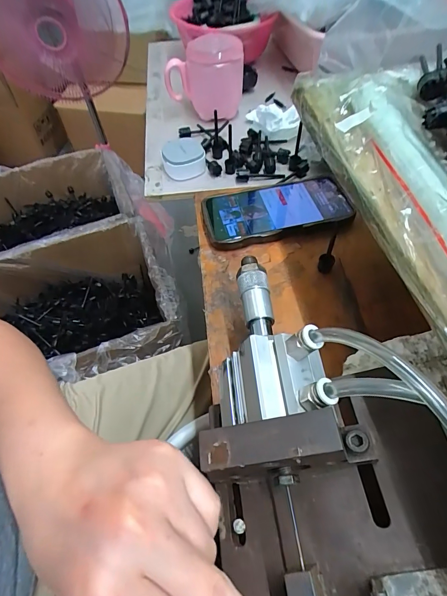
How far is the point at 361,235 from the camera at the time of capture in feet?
1.176

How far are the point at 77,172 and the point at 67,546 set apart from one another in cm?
100.3

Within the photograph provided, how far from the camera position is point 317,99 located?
279 millimetres

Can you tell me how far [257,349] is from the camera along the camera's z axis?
0.203 m

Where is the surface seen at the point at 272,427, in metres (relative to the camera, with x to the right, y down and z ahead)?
(0.024, 0.064, 0.169)

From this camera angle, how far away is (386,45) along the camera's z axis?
30.7 centimetres

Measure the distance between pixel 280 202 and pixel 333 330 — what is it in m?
0.251

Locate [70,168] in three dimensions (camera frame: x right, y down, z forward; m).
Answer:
(-0.423, -0.358, 0.940)

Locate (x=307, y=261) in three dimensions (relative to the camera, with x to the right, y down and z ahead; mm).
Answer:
(88, -39, 358)

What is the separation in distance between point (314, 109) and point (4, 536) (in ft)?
1.437

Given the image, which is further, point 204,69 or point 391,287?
point 204,69

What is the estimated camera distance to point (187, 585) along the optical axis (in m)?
0.136

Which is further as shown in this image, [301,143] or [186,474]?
[301,143]

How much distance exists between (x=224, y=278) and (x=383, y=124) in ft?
0.618

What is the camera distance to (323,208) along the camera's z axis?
0.383 metres

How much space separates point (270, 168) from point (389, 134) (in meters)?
0.230

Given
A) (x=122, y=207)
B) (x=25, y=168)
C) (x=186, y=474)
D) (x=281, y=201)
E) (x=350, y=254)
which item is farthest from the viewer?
(x=25, y=168)

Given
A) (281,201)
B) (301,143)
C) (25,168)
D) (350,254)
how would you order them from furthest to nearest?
(25,168) → (301,143) → (281,201) → (350,254)

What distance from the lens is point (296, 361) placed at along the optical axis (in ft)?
0.651

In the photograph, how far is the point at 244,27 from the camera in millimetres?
548

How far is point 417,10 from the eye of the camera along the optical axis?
27.0cm

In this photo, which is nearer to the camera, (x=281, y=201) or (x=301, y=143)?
(x=281, y=201)

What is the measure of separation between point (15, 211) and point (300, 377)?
3.476 feet
